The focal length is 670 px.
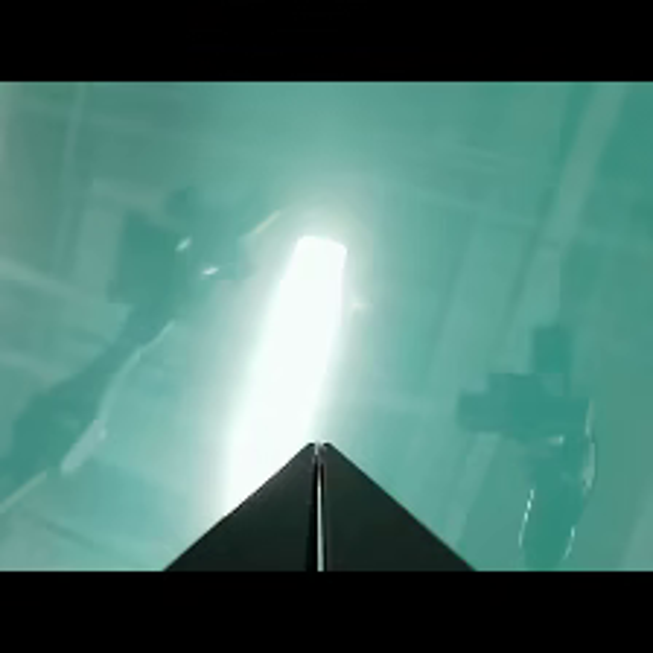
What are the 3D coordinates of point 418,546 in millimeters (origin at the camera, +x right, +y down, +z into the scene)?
(22, 30, 110)

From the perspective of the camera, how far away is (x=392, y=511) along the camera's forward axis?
12.5cm

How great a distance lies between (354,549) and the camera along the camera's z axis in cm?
11.2

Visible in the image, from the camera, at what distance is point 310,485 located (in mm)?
140

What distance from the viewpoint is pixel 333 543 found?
122 millimetres

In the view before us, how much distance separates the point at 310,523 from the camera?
0.14 meters

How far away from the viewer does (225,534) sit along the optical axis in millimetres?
116

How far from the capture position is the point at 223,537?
115 mm

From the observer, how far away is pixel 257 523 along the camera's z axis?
12.0 centimetres

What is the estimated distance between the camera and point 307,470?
0.483 ft
